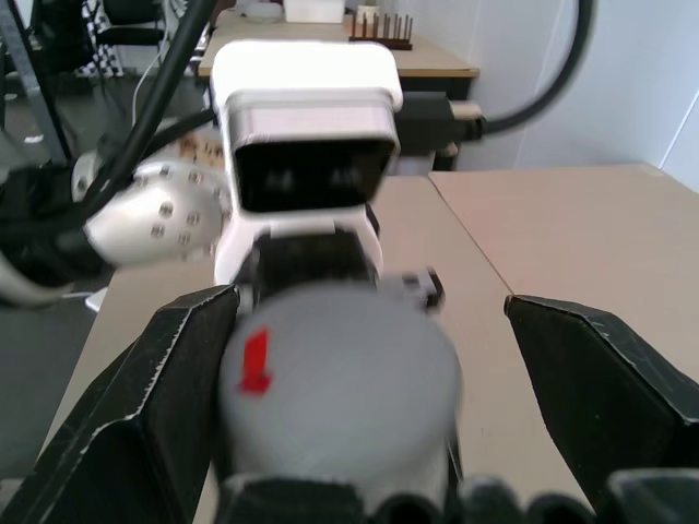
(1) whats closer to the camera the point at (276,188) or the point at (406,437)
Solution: point at (406,437)
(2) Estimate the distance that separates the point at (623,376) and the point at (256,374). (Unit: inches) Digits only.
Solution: 2.4
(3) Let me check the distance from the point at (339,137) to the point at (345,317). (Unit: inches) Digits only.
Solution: 1.7
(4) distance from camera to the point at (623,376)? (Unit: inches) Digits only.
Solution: 2.6
